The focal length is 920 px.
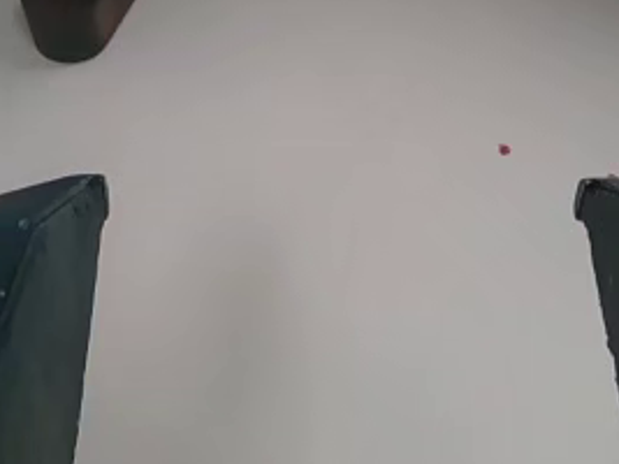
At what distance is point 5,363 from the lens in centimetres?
6.7

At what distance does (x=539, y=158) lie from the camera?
0.245 metres

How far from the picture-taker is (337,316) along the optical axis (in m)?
0.221

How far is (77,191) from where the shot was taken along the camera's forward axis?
0.299ft

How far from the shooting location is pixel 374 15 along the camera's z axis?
0.269m

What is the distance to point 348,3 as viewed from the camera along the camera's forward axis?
27.1 cm

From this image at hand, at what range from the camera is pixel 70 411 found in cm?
8.3

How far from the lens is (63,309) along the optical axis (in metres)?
0.083
